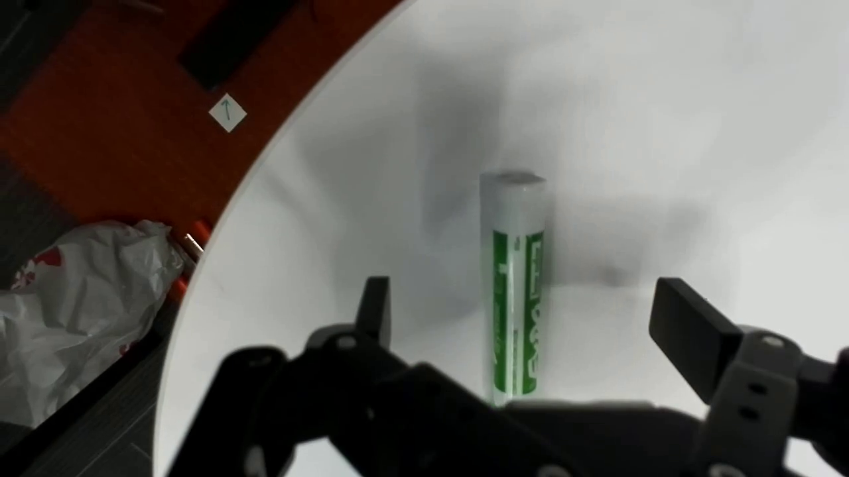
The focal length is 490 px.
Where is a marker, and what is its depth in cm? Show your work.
Location: (517, 284)
Edge pixels: (484, 288), (542, 288)
Span in pixels = 542 − 484 = 58 px
Actual span ≈ 2.1 cm
Depth = focal length × actual span ÷ span in pixels = 490 × 2.1 ÷ 58 = 17.7 cm
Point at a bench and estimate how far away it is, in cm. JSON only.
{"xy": [265, 312], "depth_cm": 19.2}
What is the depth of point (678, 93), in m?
0.166
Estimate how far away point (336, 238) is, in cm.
18.3
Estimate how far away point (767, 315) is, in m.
0.190
